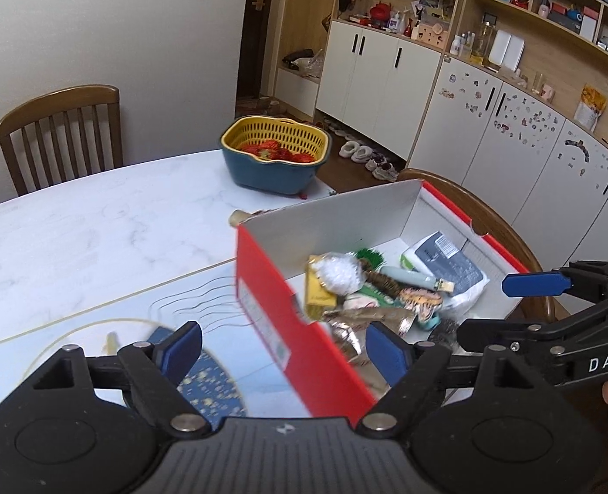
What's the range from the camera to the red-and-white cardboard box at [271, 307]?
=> 11.1 inches
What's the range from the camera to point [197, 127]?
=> 49.9 inches
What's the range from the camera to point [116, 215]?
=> 16.8 inches
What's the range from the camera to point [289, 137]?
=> 23.3 inches
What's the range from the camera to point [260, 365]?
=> 12.2 inches
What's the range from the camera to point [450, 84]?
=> 64.6 inches
